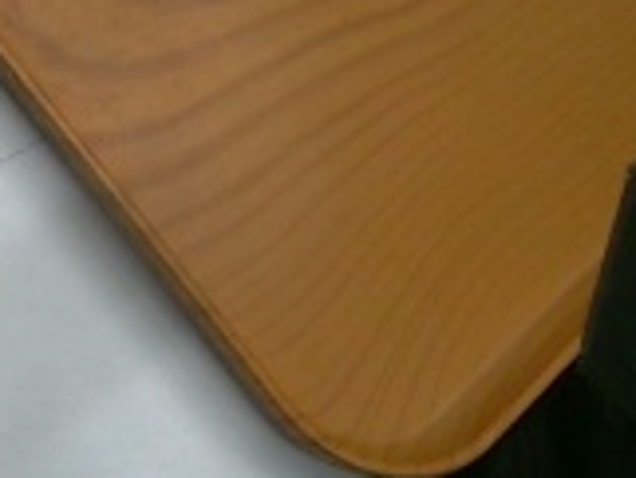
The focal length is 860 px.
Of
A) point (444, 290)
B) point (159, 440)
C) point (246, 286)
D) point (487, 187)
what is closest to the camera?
point (159, 440)

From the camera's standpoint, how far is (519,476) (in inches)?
8.47

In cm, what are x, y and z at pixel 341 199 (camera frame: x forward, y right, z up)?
(21.6, 0.5, 1.0)

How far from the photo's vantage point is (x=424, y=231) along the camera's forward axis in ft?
0.734

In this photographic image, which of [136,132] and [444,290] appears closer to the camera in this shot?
[136,132]

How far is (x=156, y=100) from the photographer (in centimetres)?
20.4

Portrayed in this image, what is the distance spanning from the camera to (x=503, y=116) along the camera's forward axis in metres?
0.253

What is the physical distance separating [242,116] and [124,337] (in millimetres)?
65

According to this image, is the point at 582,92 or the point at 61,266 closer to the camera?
the point at 61,266

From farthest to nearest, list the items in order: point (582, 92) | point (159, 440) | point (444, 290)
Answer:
point (582, 92)
point (444, 290)
point (159, 440)

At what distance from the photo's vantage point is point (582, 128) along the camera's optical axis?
0.265 meters

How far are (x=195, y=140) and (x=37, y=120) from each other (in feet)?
0.125

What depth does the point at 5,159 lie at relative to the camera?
7.25 inches

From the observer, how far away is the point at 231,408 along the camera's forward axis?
0.184 m

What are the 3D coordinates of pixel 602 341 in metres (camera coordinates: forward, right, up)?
(0.096, 0.028, -0.011)

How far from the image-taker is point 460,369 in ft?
0.694

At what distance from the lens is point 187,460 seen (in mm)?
174

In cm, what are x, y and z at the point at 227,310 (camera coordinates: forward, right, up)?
(19.0, -2.0, -1.6)

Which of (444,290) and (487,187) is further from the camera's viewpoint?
(487,187)

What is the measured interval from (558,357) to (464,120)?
6.8cm

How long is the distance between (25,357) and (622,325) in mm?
116

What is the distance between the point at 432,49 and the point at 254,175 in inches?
2.88
